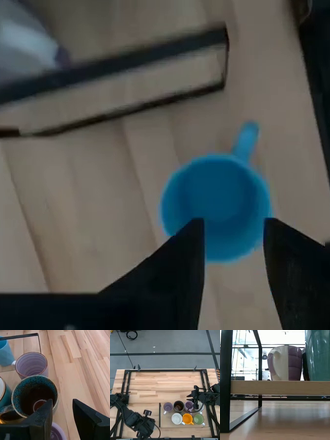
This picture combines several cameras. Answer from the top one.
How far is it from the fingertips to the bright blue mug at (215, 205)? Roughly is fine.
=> About 7 inches.
